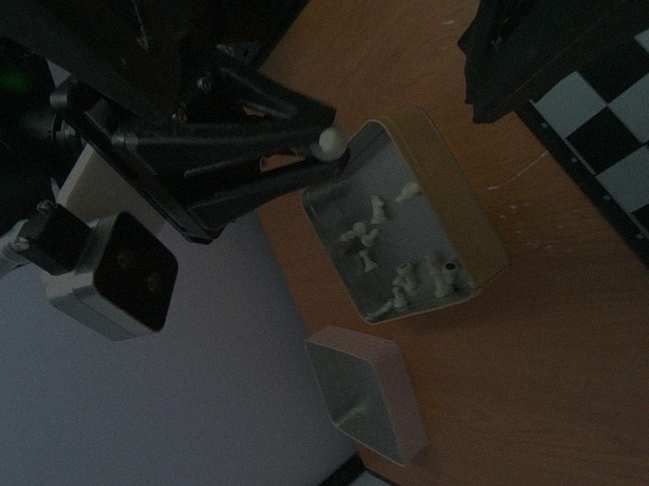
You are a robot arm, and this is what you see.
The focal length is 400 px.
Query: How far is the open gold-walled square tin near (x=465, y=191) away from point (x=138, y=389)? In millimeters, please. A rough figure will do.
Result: Roughly 598 millimetres.
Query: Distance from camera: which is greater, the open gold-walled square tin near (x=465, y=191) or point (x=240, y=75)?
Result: The open gold-walled square tin near (x=465, y=191).
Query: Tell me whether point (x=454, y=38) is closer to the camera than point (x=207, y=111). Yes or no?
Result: No.
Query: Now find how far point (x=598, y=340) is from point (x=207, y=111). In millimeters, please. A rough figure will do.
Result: Roughly 338 millimetres.
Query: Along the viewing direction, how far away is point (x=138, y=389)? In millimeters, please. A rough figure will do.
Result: Roughly 646 millimetres.
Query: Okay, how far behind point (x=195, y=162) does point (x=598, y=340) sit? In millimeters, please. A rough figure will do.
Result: Roughly 156 millimetres.
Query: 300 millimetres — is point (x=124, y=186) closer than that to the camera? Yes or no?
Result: Yes.
